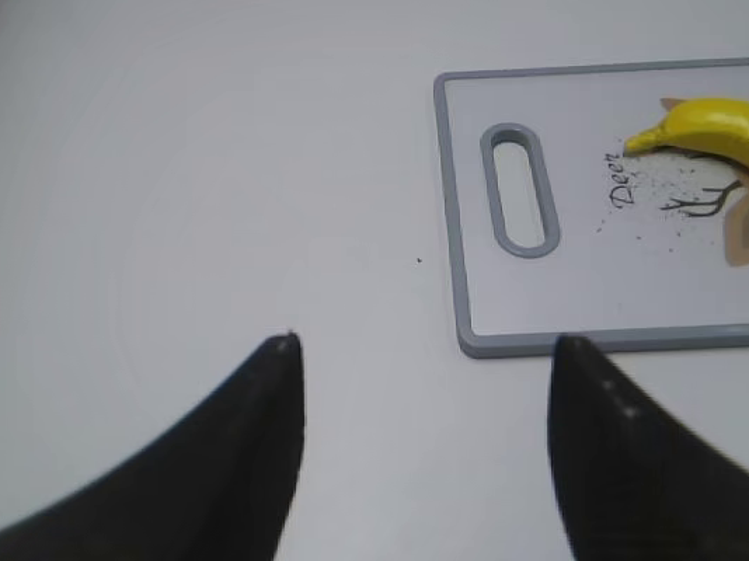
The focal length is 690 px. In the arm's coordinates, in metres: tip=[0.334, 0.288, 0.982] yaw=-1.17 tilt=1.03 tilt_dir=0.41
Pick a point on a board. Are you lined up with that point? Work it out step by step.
Board: pixel (668, 248)
Where the gripper would land if lowered straight down: below the image
Offset right in the image ≈ 0.144 m
Offset up in the image ≈ 0.187 m
Image right, in the arm's axes = (cos(yaw), sin(yaw)) = (cos(-1.17), sin(-1.17)) = (0.390, -0.921)
Image up, in the arm's axes = (-sin(yaw), cos(yaw)) = (0.921, 0.390)
Move = offset right × image right + offset up × image up = 0.144 × (0.390, -0.921) + 0.187 × (0.921, 0.390) = (0.228, -0.060) m
New position = tip + move = (0.334, 0.288) + (0.228, -0.060) = (0.562, 0.228) m
Distance to move = √(0.228² + (-0.060)²) = 0.236 m
Lined up (within 0.02 m)? 0.236 ≥ 0.02, so no
